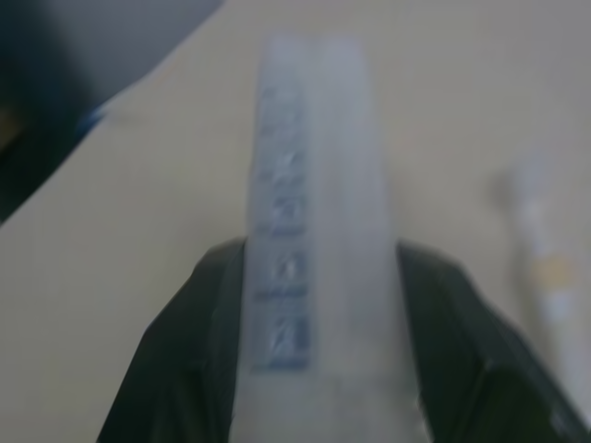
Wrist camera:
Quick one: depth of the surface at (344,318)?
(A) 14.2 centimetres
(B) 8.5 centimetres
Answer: B
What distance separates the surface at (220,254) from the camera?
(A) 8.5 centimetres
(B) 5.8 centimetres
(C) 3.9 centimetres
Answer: A
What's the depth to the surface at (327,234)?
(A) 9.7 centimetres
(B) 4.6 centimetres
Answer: A
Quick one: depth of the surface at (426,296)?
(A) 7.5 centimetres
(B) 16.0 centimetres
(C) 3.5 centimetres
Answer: A
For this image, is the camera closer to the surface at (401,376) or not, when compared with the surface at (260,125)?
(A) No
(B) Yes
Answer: B
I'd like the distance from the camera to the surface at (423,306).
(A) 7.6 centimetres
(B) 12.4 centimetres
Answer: A
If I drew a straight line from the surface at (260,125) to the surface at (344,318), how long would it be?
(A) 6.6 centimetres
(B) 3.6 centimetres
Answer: A
